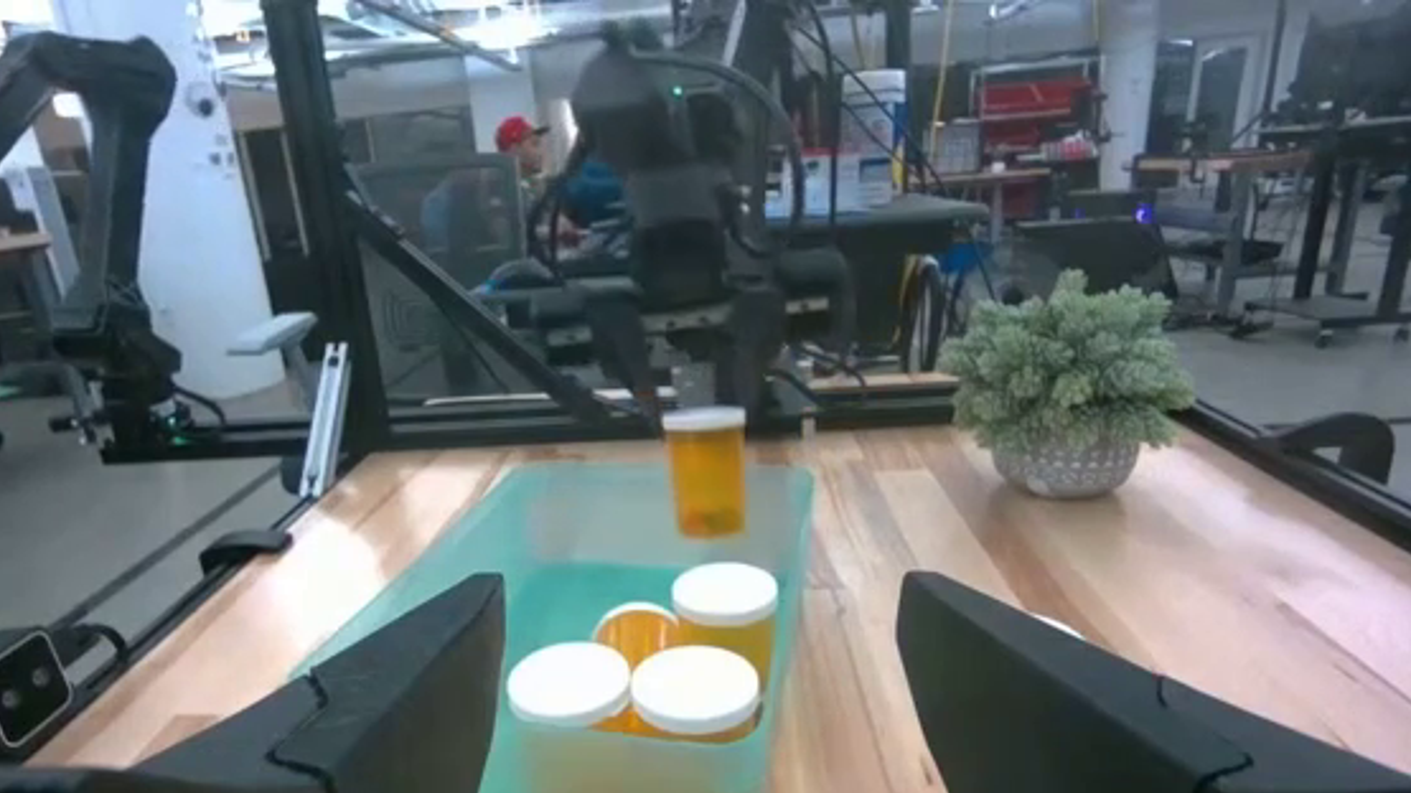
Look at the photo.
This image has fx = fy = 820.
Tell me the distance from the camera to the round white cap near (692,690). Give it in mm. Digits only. 285
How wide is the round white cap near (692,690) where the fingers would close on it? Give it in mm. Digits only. 44
